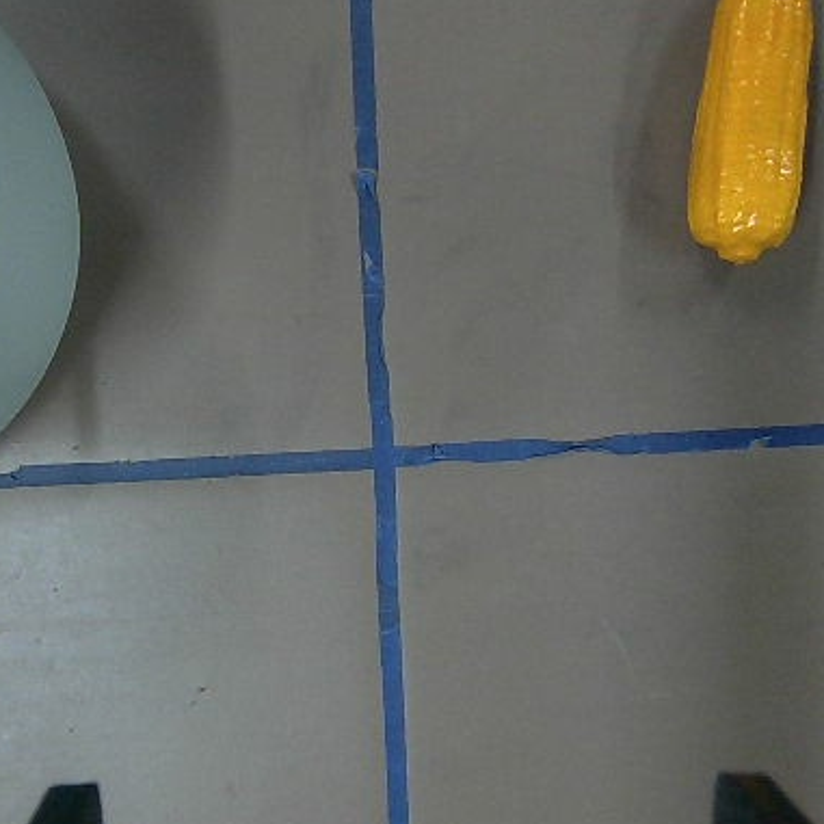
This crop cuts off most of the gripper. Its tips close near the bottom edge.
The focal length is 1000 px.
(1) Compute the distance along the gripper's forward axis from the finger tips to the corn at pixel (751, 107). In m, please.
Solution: Roughly 0.28 m ahead of the tips.
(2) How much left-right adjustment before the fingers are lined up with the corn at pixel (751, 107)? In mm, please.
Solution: Estimate: 165 mm to the right.
